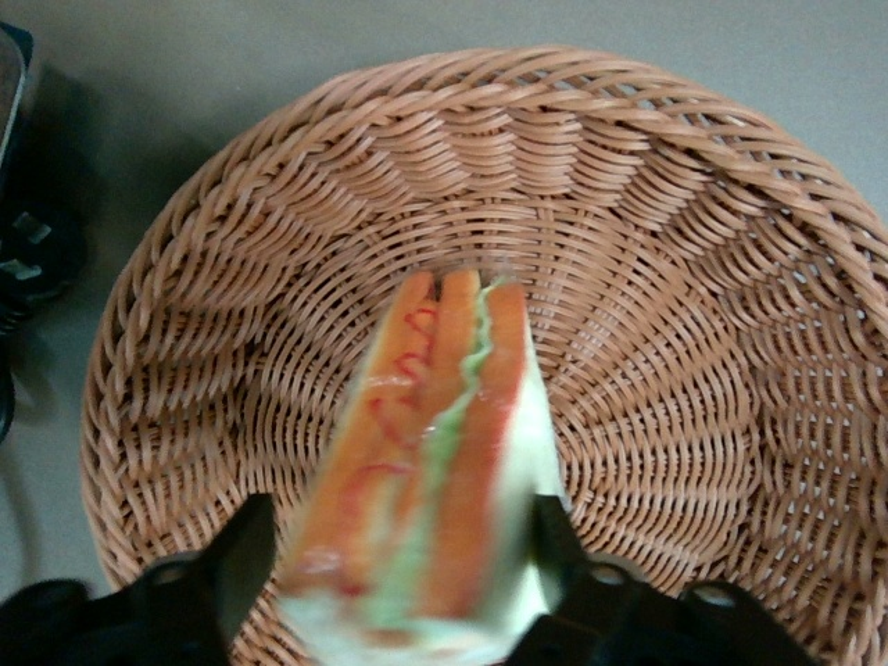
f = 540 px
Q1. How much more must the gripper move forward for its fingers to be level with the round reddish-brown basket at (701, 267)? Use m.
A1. 0.049

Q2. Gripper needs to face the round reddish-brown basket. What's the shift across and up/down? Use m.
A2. right 0.107, then up 0.073

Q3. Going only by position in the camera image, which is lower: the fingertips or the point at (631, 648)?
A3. the point at (631, 648)

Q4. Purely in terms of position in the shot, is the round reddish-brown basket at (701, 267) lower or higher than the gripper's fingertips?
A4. higher

